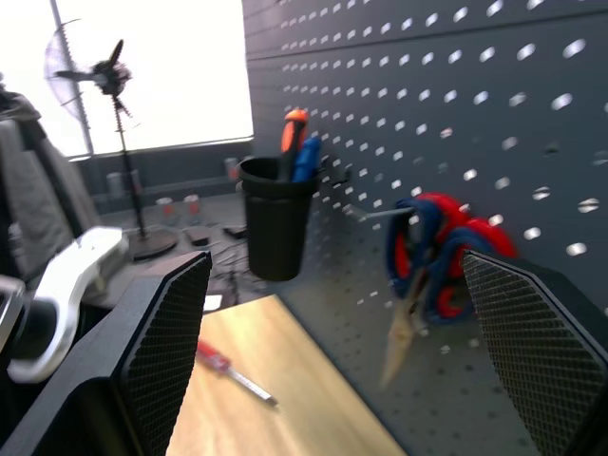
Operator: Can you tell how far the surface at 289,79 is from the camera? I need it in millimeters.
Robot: Somewhere near 442 millimeters.
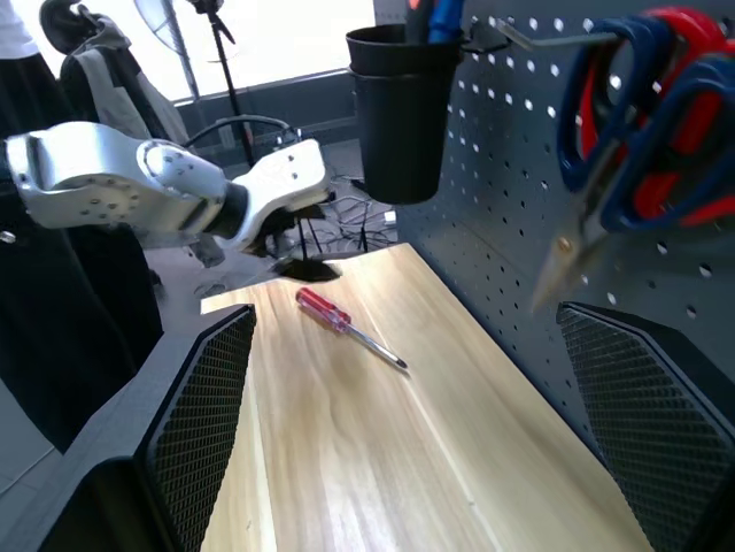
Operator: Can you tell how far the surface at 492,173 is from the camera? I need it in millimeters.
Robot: Somewhere near 361 millimeters.
